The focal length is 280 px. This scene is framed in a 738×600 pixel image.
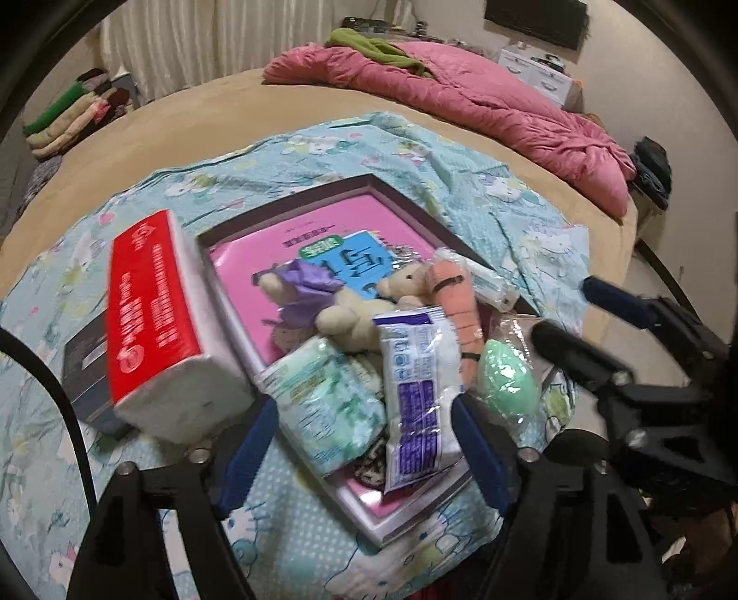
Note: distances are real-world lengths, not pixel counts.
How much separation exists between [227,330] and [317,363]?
3.59 inches

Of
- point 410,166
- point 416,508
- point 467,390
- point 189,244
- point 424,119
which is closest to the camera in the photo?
point 416,508

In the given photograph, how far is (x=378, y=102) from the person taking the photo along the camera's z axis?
2.007 ft

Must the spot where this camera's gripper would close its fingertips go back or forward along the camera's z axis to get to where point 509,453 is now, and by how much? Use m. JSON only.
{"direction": "back", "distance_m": 0.059}

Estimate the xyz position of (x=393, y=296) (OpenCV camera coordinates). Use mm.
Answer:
(22, -22, 231)

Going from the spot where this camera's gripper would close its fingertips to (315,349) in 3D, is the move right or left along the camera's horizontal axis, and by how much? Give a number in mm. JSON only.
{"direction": "left", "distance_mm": 29}

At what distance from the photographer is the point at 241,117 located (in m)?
0.516

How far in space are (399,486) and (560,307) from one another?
271mm

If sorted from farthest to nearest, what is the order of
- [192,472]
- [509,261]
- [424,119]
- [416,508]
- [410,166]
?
[424,119]
[410,166]
[509,261]
[416,508]
[192,472]

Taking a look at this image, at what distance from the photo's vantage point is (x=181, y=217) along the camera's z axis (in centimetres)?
30.6

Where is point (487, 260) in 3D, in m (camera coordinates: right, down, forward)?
(0.138, -0.071, 0.296)

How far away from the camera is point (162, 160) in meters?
0.394

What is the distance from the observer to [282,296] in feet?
0.519

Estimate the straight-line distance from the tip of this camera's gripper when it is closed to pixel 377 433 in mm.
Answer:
43

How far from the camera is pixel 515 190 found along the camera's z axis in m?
0.391

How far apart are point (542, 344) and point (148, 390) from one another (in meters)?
0.195

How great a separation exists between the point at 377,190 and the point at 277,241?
0.143m

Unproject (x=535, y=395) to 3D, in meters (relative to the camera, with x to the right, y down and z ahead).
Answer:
(0.118, 0.050, 0.168)

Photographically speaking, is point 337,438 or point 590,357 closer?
point 590,357

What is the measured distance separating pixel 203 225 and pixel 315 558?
0.364 m

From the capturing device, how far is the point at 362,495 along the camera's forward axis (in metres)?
0.161

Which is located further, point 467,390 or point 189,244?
point 189,244

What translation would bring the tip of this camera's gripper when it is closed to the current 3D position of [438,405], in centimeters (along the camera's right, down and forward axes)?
(4.1, 1.1, 2.1)

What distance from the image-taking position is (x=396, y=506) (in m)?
0.157

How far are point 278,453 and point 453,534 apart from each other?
0.144 metres

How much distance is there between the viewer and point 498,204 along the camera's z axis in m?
0.362
